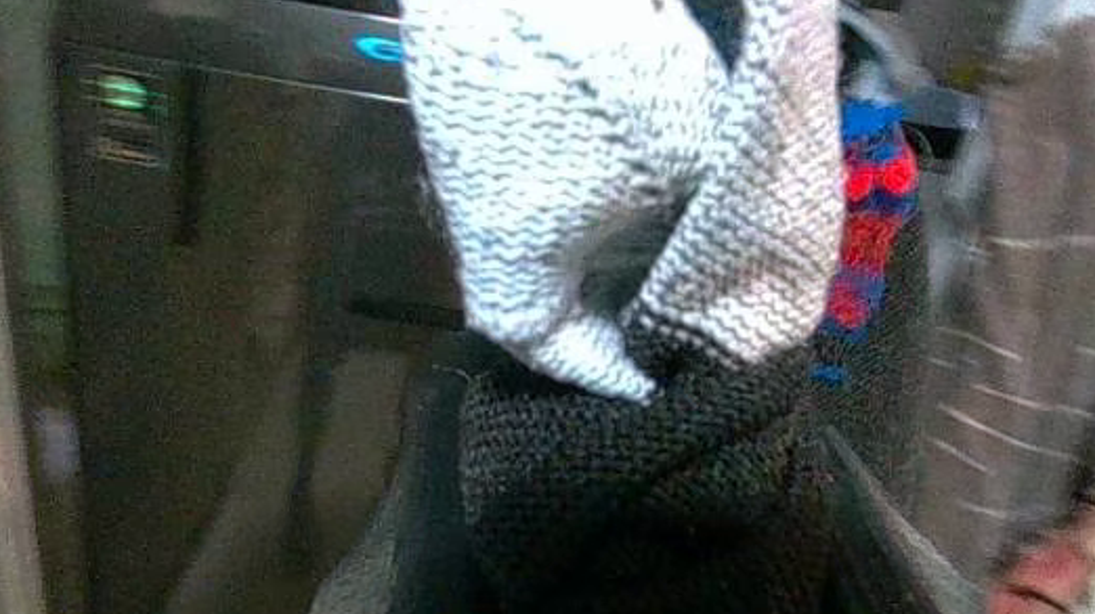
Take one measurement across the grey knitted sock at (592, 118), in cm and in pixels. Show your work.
Physical size ≈ 2.9 cm
Endpoints: (418, 123), (836, 112)
Size in pixels = sqrt((836 - 418)^2 + (123 - 112)^2) = 418 px
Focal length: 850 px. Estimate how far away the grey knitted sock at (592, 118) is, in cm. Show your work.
Depth = focal length * physical size / size in pixels = 850 * 2.9 / 418 = 5.9 cm
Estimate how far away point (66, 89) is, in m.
0.510
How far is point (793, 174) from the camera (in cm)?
5.8
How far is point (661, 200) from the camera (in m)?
0.057
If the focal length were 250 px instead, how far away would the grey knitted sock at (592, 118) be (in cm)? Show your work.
Depth = focal length * physical size / size in pixels = 250 * 2.9 / 418 = 1.7 cm
